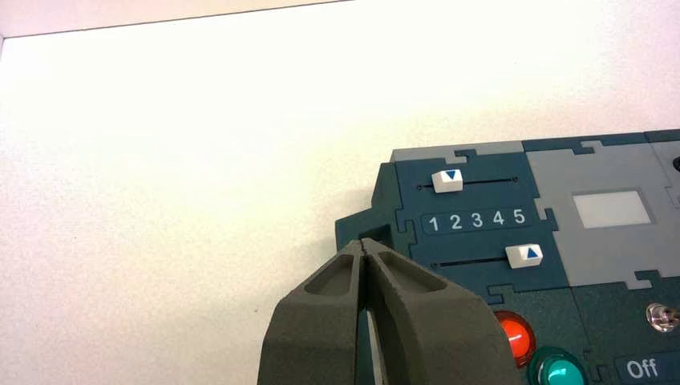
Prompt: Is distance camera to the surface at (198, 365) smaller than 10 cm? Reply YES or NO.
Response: NO

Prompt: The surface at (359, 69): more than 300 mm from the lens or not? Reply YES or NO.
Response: YES

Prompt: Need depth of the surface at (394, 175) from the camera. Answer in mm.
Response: 248 mm

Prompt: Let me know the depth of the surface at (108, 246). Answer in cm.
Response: 31.2 cm

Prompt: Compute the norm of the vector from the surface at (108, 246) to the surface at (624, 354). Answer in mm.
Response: 397 mm

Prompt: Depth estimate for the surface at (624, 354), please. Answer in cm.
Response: 20.5 cm

